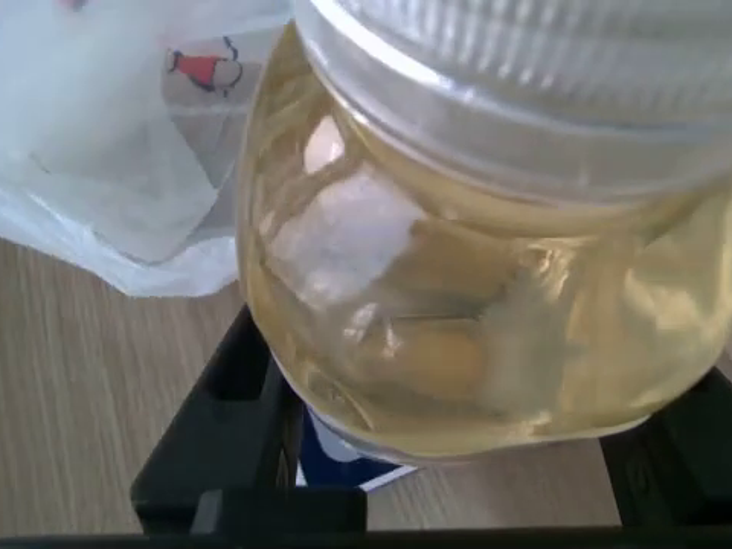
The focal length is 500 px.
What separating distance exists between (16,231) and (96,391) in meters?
0.098

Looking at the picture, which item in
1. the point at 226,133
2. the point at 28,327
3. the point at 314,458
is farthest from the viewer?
the point at 226,133

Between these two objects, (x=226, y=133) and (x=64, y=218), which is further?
(x=226, y=133)

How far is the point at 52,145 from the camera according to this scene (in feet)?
0.945

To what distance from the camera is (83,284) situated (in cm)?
29.3

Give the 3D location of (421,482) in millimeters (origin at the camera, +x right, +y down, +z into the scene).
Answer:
(31, 115, 276)

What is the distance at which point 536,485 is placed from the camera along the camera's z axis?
0.287 meters

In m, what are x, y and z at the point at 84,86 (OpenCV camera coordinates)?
(-0.167, -0.112, 0.304)

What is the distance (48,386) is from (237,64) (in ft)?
0.792

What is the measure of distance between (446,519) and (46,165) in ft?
0.959

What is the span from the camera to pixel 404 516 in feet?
0.879

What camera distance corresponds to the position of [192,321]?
29.5 cm

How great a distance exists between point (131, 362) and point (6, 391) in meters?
0.059

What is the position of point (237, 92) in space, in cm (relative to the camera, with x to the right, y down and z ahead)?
(-9.3, -13.2, 36.6)

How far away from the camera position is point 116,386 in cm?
27.3

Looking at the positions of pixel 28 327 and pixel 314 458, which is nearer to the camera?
pixel 314 458

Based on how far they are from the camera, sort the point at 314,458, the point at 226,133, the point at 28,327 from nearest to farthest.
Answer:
the point at 314,458
the point at 28,327
the point at 226,133

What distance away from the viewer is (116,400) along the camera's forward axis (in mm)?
270

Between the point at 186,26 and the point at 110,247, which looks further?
the point at 186,26

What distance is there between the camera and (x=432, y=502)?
0.273 m

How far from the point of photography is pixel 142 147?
32.9 centimetres

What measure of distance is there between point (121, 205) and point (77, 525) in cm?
16.8
